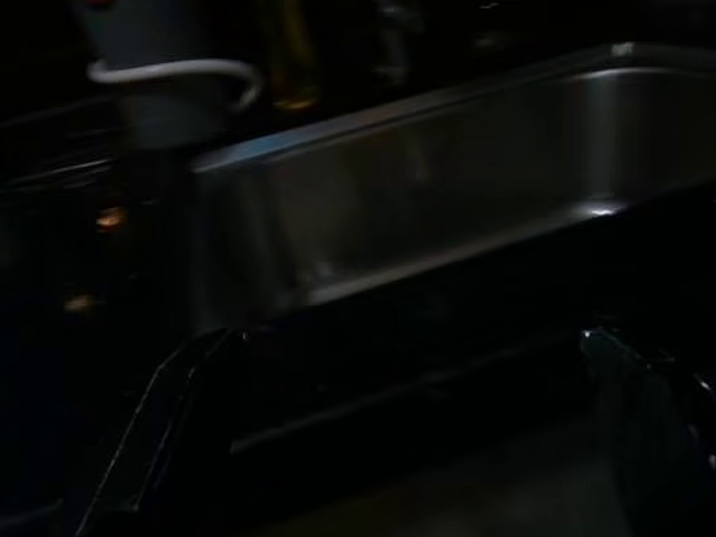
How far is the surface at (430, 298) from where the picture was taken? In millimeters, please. Roughly 215 millimeters from the viewpoint.
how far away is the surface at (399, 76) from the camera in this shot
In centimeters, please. Depth: 63.9 centimeters.
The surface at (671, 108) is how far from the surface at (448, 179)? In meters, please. 0.237 meters or so.
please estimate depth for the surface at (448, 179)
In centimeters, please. 63.4 centimeters from the camera.
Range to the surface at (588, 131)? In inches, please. 24.6 inches, roughly.
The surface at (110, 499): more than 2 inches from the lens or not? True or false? True.
